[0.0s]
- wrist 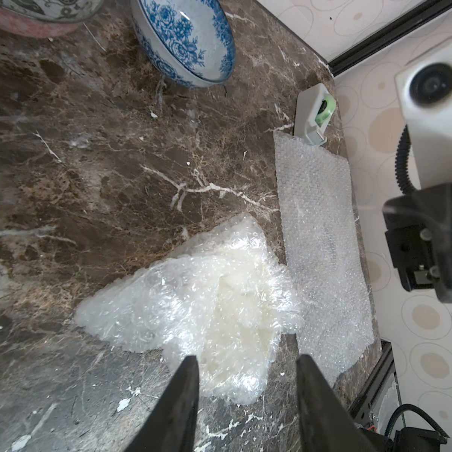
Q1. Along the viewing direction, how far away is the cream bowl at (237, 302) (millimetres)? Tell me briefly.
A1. 229 mm, roughly.

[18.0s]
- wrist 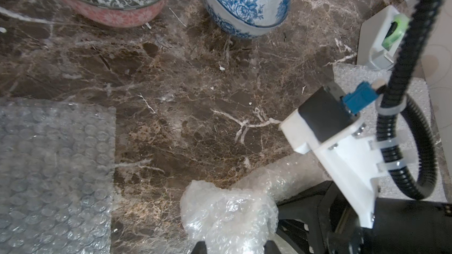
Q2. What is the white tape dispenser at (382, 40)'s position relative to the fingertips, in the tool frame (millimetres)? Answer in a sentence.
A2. The white tape dispenser at (382, 40) is 272 mm to the right, 109 mm up and 315 mm forward.

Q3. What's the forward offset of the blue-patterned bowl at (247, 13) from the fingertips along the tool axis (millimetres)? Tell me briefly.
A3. Roughly 241 mm ahead of the tips.

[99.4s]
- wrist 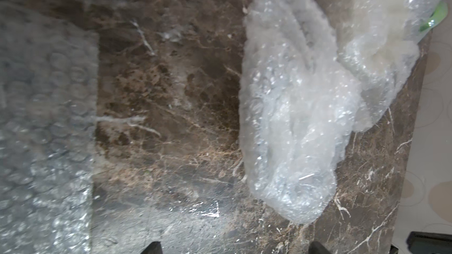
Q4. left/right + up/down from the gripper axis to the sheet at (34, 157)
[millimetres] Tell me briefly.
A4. Roughly 135 mm to the left and 31 mm up.

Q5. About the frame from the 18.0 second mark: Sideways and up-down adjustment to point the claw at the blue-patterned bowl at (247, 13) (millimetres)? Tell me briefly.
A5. Approximately 18 mm to the right and 135 mm up.

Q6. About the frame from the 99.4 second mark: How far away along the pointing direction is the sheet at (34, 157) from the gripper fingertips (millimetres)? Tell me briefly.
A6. 43 mm.

